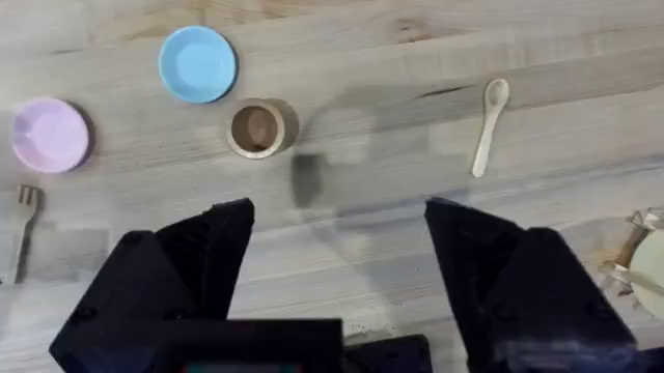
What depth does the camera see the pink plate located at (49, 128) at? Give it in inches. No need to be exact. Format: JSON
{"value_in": 16}
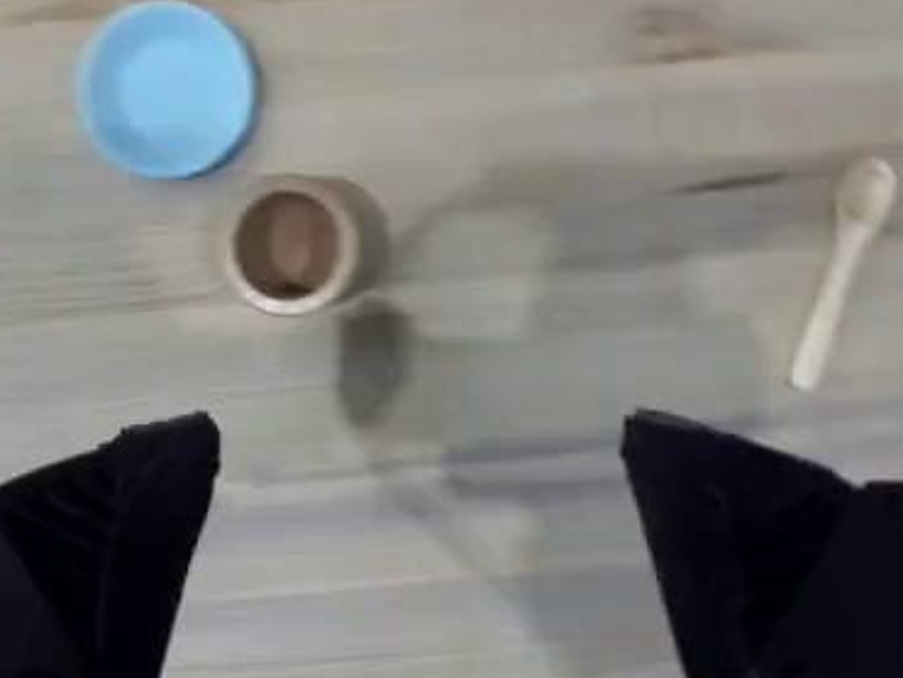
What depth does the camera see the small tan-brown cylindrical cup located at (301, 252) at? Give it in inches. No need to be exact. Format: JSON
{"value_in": 16}
